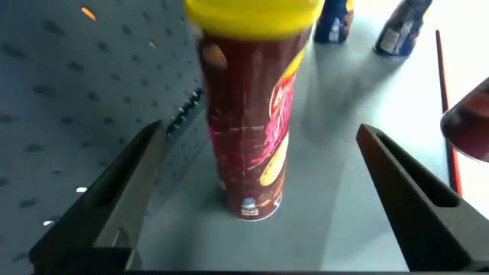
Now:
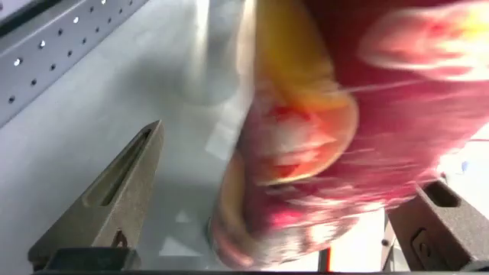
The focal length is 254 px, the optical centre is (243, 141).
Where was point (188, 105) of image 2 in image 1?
[316, 147]
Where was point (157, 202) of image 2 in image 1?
[308, 229]
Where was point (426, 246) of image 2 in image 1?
on the gripper
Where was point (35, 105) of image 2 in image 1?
[208, 146]
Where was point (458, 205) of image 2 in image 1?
on the gripper
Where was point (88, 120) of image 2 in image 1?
hidden
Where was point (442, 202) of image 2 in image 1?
on the gripper
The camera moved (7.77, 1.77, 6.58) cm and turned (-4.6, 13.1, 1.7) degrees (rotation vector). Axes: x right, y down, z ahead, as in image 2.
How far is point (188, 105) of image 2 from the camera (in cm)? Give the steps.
In image 1: (316, 147)
Lens distortion: small
Corrected for the turn = (316, 147) rotated by (4.6, -13.1, -1.7) degrees = (256, 125)
Shift in x = 256 − 188 = 68 px
Pixels from centre = 256 − 243 = 13 px
Depth = (focal length × move right − pixels from centre × move ahead) ÷ shift = (254 × 7.77 − 13 × 6.58) ÷ 68 = (1973.58 − 85.54) ÷ 68 = 1888.04 ÷ 68 = 27.8 cm
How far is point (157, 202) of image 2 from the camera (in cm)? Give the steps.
In image 1: (308, 229)
Lens distortion: small
Corrected for the turn = (308, 229) rotated by (4.6, -13.1, -1.7) degrees = (250, 203)
Shift in x = 250 − 157 = 93 px
Pixels from centre = 250 − 243 = 7 px
Depth = (focal length × move right − pixels from centre × move ahead) ÷ shift = (254 × 7.77 − 7 × 6.58) ÷ 93 = (1973.58 − 46.06) ÷ 93 = 1927.52 ÷ 93 = 20.7 cm
